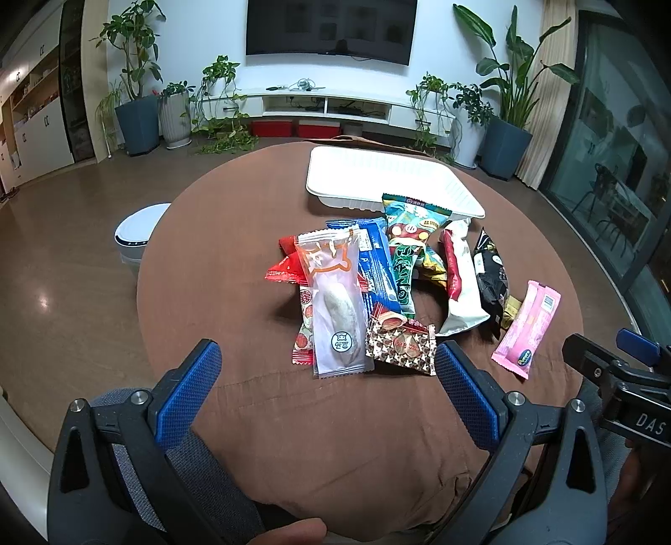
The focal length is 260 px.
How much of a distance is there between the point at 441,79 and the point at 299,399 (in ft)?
9.63

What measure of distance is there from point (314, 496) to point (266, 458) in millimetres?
54

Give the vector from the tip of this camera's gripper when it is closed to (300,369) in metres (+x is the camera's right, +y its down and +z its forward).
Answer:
(-0.027, 0.057, 0.109)

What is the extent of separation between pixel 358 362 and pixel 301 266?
10.7 centimetres

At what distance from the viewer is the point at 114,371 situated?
0.70 meters

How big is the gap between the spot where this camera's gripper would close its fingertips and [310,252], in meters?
0.11

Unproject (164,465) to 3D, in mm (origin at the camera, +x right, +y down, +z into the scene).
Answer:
(-41, 48, 42)

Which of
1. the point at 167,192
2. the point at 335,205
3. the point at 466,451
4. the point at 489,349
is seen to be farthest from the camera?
the point at 167,192

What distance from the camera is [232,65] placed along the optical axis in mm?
1635

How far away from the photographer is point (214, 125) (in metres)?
1.96

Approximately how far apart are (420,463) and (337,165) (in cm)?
57.3

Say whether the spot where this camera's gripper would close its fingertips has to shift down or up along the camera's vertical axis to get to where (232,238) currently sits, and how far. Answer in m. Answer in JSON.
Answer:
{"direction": "up", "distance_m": 0.090}

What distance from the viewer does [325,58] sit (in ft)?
5.89

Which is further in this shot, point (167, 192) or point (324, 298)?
point (167, 192)

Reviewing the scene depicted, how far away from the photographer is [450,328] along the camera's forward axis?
26.3 cm

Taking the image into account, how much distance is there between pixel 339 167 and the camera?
1.849ft

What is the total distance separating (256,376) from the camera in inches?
9.04

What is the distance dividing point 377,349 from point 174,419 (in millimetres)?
192

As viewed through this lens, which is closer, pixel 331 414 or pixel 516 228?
pixel 331 414

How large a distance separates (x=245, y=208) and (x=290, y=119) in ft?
7.08

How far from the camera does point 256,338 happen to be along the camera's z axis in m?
0.26

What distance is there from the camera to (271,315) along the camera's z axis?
281 mm

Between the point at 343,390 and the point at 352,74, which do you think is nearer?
the point at 343,390

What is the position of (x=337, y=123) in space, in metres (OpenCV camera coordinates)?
(0.084, -1.412, 2.107)

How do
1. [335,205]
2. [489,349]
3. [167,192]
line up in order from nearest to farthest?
[489,349]
[335,205]
[167,192]

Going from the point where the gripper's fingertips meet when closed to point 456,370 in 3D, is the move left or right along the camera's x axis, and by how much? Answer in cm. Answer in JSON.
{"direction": "right", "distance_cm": 5.1}

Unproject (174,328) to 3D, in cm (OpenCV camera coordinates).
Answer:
(-17.5, 6.1, 25.3)
